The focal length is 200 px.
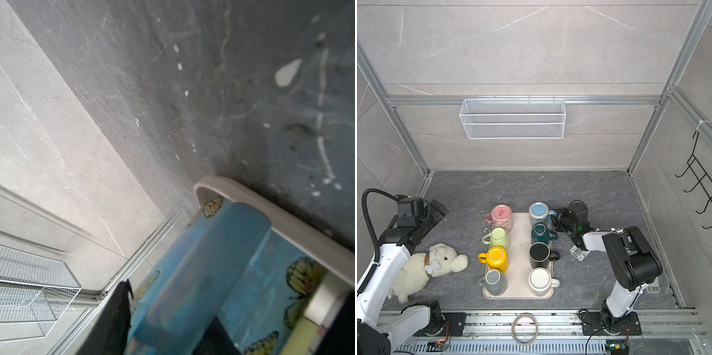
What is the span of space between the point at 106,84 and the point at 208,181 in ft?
0.417

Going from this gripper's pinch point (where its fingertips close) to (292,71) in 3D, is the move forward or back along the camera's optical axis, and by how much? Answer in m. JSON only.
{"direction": "back", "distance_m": 0.034}

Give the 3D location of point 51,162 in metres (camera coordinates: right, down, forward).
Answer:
(-0.265, -0.028, 0.395)

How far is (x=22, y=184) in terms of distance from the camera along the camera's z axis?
37.3cm

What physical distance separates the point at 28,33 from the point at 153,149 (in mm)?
269

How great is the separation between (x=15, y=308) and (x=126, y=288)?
0.594 metres

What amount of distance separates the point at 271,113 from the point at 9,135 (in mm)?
409

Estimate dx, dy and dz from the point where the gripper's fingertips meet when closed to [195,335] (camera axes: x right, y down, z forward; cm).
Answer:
(1.6, -0.1, -2.6)

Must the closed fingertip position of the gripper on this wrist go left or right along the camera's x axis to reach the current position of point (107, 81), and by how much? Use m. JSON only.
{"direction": "left", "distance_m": 0.052}

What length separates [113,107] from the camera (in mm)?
215

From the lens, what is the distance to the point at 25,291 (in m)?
0.469

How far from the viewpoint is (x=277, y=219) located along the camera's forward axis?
0.105m

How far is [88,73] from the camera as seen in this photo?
192 mm

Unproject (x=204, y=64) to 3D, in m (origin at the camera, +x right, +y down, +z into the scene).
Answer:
(0.010, -0.042, 0.081)

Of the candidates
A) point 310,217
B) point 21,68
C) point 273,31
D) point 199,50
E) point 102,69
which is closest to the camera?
point 273,31

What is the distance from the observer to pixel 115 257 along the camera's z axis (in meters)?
0.747

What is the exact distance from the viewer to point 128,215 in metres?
0.676

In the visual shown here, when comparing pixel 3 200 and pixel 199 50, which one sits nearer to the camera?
pixel 199 50

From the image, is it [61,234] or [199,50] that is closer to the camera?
[199,50]

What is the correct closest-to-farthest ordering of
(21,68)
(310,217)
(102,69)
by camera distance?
(310,217) < (102,69) < (21,68)

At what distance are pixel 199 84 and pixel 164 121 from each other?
58mm

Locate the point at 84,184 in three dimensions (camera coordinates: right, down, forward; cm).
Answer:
(-23.6, 1.7, 48.1)

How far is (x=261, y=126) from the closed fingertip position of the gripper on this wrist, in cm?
8.3

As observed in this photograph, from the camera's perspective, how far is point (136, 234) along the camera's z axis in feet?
2.555

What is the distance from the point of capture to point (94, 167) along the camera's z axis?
476mm

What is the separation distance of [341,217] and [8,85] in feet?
1.360

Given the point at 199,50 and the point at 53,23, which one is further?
the point at 53,23
